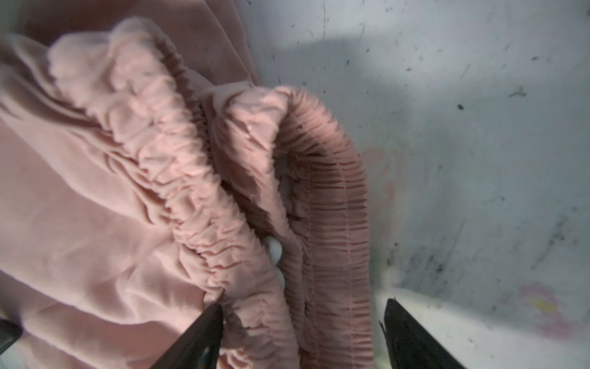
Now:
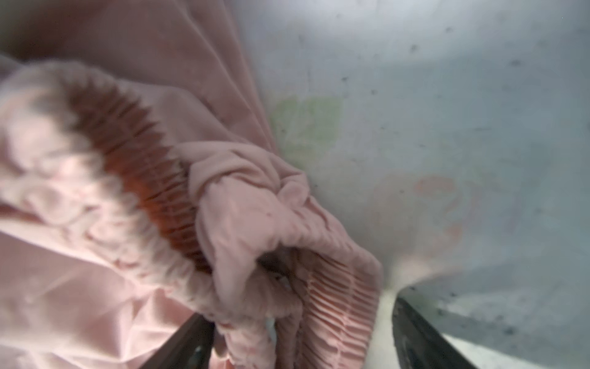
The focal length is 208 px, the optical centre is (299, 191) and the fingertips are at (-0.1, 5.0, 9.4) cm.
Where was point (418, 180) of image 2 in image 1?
[361, 152]
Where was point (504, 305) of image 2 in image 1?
[432, 247]
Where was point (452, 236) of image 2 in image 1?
[388, 194]
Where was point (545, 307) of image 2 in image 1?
[459, 242]
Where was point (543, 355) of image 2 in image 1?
[466, 286]
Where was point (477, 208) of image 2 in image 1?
[402, 170]
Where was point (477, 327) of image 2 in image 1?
[417, 270]
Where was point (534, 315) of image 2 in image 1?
[453, 251]
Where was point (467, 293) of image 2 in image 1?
[406, 241]
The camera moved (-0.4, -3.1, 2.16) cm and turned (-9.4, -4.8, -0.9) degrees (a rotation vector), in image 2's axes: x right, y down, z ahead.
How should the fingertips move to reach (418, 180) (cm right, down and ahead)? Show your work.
Match in image 1: (361, 152)
Lens distortion: small
With the camera's turn undone = (361, 152) rotated by (9.4, 4.8, 0.9) degrees = (385, 115)
Shift in y = 115 - 180 = -65 px
Pixels from centre = 115 - 191 = -76 px
Depth = (focal length × move down - pixels from centre × move ahead) / shift = (208 × (-3.1) - (-76) × 2.16) / (-65) = (-644.8 - (-164.16)) / (-65) = -480.64 / (-65) = 7.4 cm
Right of the camera = (x - centre x) × depth / focal length = (418 - 299) × 7.4 / 208 = 4.2 cm
Down from the camera = (y - centre y) × depth / focal length = (180 - 191) × 7.4 / 208 = -0.4 cm
Offset = (right, down, depth) - fingertips = (4.2, -0.4, 7.4) - (-0.1, 5.0, 9.4) = (4.3, -5.4, -2.0) cm
Between the fingers? no
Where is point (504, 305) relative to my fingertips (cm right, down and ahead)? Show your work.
Match in image 1: (432, 247)
Lens distortion: small
With the camera's turn undone = (432, 247) rotated by (9.4, 4.8, 0.9) degrees = (452, 216)
Shift in y = 216 - 305 = -89 px
Pixels from centre = 216 - 191 = 25 px
Depth = (focal length × move down - pixels from centre × move ahead) / shift = (208 × (-3.1) - 25 × 2.16) / (-89) = (-644.8 - 54) / (-89) = -698.8 / (-89) = 7.9 cm
Right of the camera ≈ 7.7 cm
Down from the camera ≈ 4.0 cm
Offset = (right, down, depth) - fingertips = (7.7, 4.0, 7.9) - (-0.1, 5.0, 9.4) = (7.8, -1.0, -1.5) cm
Between the fingers? no
